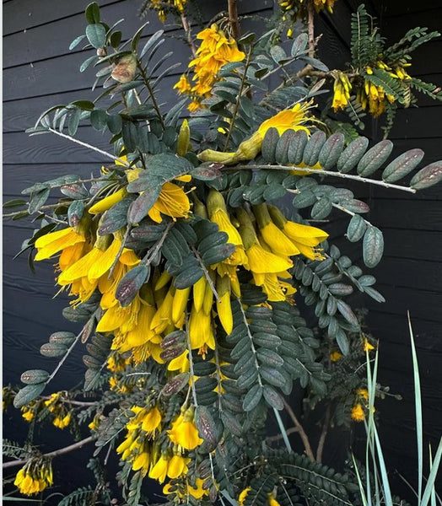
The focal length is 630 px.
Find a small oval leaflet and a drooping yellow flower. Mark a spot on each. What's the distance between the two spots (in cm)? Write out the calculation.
Small oval leaflet: at (206, 427), depth ≈ 23.1 cm
Drooping yellow flower: at (257, 138), depth ≈ 25.1 cm
Gap across the image ≈ 11.1 cm
Depth gap = 25.1 - 23.1 = 2.0 cm
Straight-line distance = √(gap across the image² + depth gap²) = √(11.1² + 2.0²) = 11.3 cm
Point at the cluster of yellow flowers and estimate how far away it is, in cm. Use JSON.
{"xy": [149, 447], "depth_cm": 31.9}
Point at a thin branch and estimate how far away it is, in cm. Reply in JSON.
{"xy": [324, 173], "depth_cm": 23.0}
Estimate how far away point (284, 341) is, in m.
0.263
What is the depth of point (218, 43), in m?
0.363
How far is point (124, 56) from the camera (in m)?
0.230
